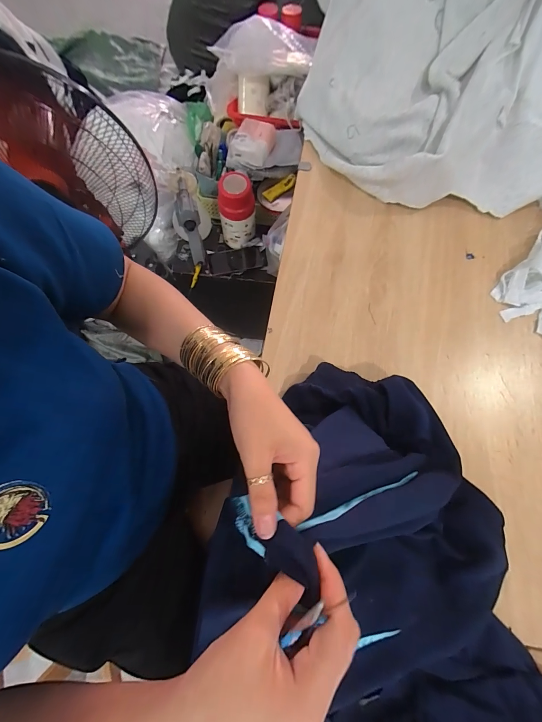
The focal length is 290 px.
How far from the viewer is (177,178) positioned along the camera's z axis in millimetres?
798

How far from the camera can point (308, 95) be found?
0.623m

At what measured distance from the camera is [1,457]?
0.550ft

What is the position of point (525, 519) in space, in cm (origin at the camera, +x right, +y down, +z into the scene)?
(33.4, 20.9, 37.2)

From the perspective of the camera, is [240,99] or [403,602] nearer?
[403,602]

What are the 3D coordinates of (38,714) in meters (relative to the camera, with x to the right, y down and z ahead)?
(-0.166, 0.254, 0.202)

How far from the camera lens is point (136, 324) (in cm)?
31.9

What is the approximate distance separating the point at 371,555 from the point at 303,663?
19.3 centimetres

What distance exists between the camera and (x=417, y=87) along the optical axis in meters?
0.521

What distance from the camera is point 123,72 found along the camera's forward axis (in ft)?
6.667

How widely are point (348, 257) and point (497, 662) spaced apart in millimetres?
551

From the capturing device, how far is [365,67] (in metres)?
0.524

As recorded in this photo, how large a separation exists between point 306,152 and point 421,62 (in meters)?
0.218

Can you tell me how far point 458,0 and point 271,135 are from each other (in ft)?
1.577

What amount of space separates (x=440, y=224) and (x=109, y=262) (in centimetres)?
53.0

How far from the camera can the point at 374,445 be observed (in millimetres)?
325

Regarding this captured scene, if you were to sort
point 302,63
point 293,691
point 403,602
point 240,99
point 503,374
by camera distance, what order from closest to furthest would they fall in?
point 293,691, point 403,602, point 503,374, point 302,63, point 240,99

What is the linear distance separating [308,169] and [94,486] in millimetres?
616

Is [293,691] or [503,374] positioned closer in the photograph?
[293,691]

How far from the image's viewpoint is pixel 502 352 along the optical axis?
0.454m

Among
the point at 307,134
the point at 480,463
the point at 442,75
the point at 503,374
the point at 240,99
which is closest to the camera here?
the point at 480,463

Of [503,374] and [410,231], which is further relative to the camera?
[410,231]

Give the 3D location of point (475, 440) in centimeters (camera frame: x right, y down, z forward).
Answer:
(28.9, 11.3, 40.6)
